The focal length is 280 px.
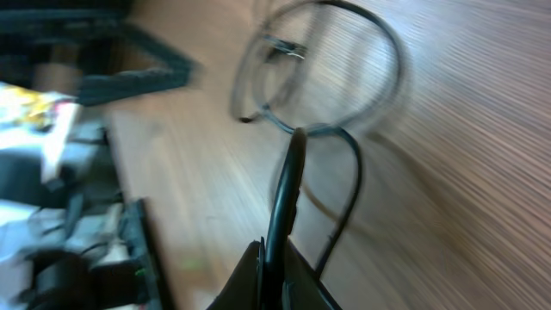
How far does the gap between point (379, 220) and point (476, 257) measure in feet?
0.205

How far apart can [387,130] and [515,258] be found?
0.109 m

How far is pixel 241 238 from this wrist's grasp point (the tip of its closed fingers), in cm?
23.0

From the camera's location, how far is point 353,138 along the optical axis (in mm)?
235

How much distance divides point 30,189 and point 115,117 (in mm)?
1952

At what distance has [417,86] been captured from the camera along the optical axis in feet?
0.672

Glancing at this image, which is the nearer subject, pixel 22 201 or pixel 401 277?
pixel 401 277

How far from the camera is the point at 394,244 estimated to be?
0.200m

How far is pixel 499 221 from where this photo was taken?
0.531 ft

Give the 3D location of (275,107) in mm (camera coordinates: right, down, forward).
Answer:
(3, -51, 305)

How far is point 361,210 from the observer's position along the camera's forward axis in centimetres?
22.2

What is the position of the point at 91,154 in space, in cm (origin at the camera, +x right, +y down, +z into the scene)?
(-150.3, 0.3, 229.9)

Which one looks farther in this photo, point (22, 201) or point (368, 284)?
point (22, 201)

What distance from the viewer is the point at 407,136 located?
0.672 ft

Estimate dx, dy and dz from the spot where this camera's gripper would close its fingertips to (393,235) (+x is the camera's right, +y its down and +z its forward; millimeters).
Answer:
(88, 24, 108)

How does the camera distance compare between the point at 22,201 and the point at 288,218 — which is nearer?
the point at 288,218

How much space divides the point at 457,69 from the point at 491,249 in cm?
11.7

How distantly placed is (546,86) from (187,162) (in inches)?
15.39

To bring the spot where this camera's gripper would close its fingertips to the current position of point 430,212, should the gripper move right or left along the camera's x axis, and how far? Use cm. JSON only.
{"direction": "right", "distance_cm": 10.7}

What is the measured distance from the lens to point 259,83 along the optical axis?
0.330 meters

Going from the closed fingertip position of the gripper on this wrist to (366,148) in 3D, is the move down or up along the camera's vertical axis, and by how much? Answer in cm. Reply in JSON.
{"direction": "up", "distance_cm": 3.9}

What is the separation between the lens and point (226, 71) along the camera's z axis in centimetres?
38.1

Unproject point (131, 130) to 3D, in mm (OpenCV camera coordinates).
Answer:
(-312, -52, 613)

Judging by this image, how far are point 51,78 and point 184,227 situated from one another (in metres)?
0.282

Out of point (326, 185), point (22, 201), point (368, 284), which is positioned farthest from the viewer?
point (22, 201)

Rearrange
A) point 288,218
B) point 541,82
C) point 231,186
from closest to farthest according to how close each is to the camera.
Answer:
point 288,218, point 541,82, point 231,186

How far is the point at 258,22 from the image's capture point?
1.144 ft
